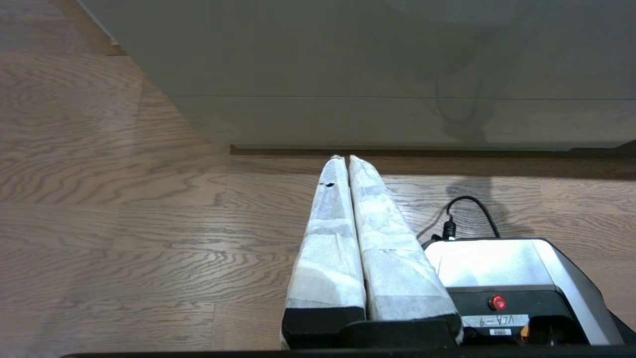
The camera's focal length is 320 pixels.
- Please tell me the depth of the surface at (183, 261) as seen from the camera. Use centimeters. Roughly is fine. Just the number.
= 89
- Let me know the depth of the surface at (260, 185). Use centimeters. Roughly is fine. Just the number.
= 94
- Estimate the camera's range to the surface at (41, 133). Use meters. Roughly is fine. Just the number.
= 1.00
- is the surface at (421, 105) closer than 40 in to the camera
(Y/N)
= Y
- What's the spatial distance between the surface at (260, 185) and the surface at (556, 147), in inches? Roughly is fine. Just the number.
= 32
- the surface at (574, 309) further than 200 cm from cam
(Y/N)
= N
